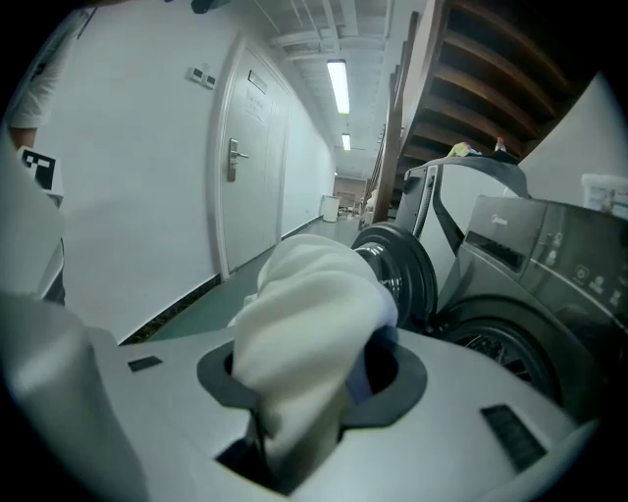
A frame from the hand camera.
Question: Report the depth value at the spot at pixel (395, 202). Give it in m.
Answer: 1.807

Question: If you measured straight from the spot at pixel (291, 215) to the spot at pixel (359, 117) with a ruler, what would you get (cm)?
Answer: 262.5

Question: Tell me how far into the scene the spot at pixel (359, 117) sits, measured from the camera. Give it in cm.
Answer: 248.2

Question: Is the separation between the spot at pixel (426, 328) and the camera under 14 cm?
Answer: no

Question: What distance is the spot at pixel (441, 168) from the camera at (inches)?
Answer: 20.0

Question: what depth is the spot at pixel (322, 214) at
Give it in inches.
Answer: 174.2

